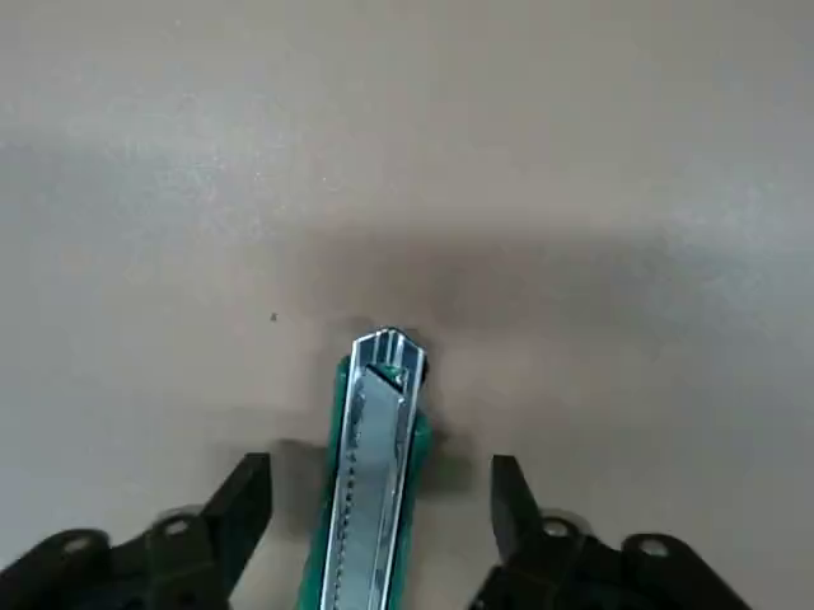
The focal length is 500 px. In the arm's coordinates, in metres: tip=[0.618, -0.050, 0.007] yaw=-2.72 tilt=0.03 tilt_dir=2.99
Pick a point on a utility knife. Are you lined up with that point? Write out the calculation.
Utility knife: at (372, 469)
Going straight down, the gripper lands at: (383, 471)
Offset right in the picture ≈ -0.003 m
Offset up in the picture ≈ 0.006 m
Picture right, in the arm's axes = (cos(yaw), sin(yaw)) = (cos(-2.72), sin(-2.72)) = (-0.912, -0.409)
Picture up, in the arm's axes = (-sin(yaw), cos(yaw)) = (0.409, -0.912)
Move = offset right × picture right + offset up × picture up = -0.003 × (-0.912, -0.409) + 0.006 × (0.409, -0.912) = (0.005, -0.004) m
Goal = tip + move = (0.618, -0.050) + (0.005, -0.004) = (0.623, -0.054) m
Length of the move = √(0.005² + (-0.004)²) = 0.006 m
Lined up (within 0.02 m)? 0.006 < 0.02, so yes
